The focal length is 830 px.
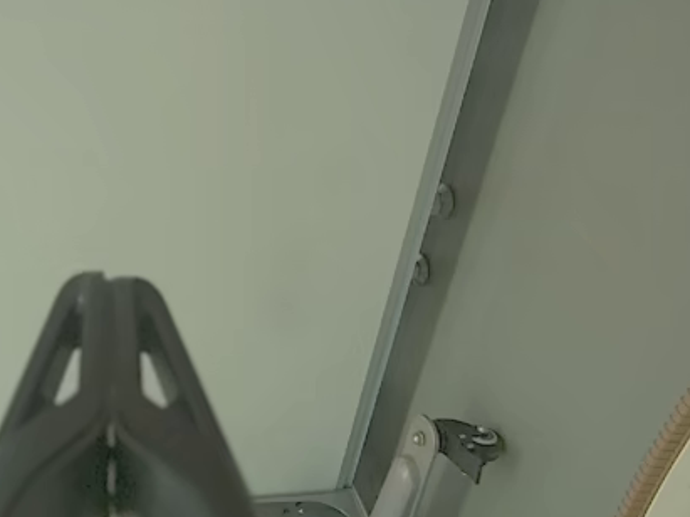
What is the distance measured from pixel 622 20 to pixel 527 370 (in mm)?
323

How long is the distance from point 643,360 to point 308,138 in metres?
0.319

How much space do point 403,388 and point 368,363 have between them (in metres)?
0.093

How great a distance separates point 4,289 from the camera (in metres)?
0.758

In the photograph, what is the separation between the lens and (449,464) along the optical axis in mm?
994

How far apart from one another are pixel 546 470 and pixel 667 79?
1.197 ft

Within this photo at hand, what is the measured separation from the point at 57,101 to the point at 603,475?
0.553 meters

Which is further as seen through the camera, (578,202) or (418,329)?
(418,329)

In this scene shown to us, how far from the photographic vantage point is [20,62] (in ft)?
2.126

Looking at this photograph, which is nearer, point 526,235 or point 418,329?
point 526,235

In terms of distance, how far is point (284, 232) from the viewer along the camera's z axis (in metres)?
0.842

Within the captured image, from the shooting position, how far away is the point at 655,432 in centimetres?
72.8

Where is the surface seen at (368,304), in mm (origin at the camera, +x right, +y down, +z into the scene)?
(21, 49, 934)

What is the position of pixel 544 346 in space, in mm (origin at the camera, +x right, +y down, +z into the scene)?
(172, 79, 844)

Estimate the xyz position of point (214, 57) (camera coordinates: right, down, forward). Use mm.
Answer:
(-109, -172, 711)

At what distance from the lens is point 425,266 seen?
100.7 centimetres

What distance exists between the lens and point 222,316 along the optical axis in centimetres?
87.7

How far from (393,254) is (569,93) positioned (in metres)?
0.227

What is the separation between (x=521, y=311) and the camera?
0.867 m

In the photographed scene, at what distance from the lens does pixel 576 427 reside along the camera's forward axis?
0.809 metres
